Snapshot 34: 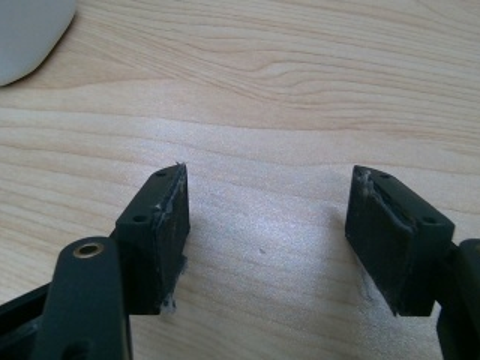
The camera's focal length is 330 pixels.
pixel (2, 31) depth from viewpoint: 12 centimeters
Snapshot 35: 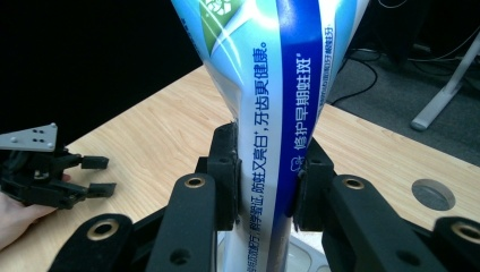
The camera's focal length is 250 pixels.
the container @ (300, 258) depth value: 20 centimeters
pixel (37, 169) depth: 32 centimeters
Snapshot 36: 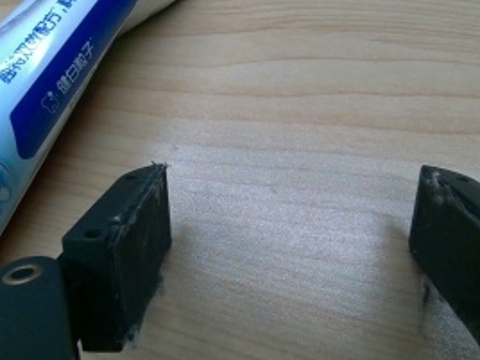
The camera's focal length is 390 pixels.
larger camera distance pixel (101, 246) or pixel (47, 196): pixel (47, 196)
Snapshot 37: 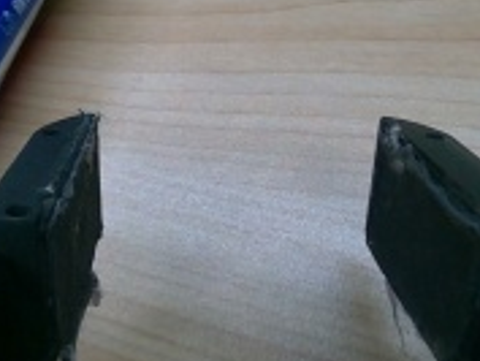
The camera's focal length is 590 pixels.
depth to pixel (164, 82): 15 centimeters
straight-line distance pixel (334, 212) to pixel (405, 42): 5 centimeters
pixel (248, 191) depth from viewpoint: 13 centimeters
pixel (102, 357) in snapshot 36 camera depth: 9 centimeters
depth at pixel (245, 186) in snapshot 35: 8 centimeters
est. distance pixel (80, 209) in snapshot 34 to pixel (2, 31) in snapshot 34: 7 centimeters
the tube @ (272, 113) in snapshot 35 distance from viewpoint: 7 centimeters
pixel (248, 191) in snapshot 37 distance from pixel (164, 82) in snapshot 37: 4 centimeters
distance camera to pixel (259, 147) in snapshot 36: 12 centimeters
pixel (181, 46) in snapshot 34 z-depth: 15 centimeters
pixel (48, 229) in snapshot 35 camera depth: 37 centimeters
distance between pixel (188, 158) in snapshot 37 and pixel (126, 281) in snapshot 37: 3 centimeters
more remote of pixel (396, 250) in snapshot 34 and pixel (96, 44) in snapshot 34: pixel (96, 44) in snapshot 34
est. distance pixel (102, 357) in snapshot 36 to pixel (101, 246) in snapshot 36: 5 centimeters
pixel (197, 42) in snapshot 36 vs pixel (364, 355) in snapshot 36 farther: pixel (197, 42) in snapshot 36
